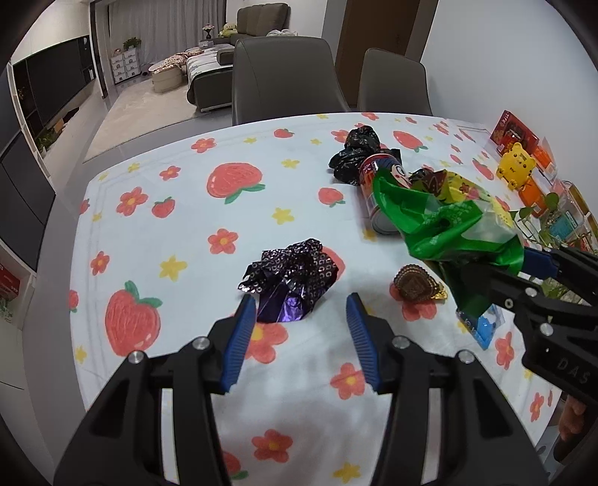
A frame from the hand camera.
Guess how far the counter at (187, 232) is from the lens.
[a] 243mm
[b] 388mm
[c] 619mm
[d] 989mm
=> a
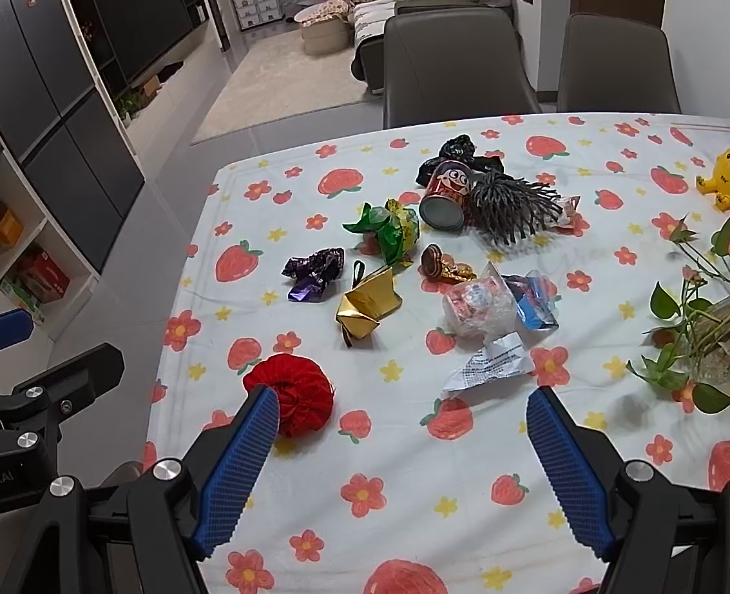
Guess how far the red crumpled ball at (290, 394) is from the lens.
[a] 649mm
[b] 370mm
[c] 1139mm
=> b
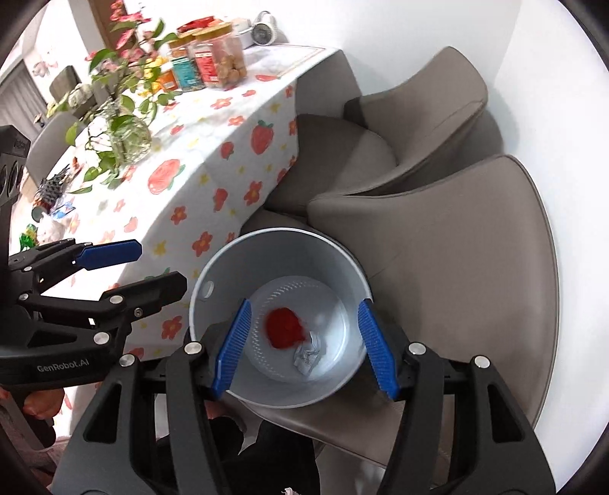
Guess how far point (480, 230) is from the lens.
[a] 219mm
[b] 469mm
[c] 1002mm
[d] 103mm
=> a
